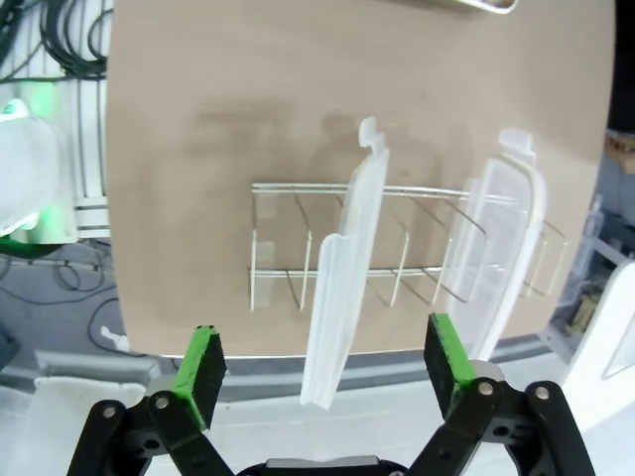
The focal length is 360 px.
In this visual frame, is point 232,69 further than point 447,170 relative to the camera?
No

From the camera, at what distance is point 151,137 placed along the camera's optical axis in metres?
0.29

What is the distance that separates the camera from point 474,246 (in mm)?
332

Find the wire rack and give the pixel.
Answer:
(397, 253)

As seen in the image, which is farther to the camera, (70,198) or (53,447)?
(53,447)

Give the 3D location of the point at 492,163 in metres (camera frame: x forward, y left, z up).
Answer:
(0.297, -0.158, 0.075)

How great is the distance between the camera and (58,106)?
0.36 meters

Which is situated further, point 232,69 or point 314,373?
point 232,69

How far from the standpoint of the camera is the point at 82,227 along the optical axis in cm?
43.6

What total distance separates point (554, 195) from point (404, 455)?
4.622ft

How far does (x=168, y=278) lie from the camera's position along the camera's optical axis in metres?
0.34

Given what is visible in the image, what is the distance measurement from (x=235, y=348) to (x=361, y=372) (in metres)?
1.44

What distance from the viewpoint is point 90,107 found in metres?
0.38

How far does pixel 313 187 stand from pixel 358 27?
0.16 metres

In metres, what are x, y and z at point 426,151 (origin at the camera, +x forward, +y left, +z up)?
(0.341, -0.107, 0.094)

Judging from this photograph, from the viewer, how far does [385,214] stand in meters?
0.36

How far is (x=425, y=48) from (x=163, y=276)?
341 mm

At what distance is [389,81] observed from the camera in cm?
30.7
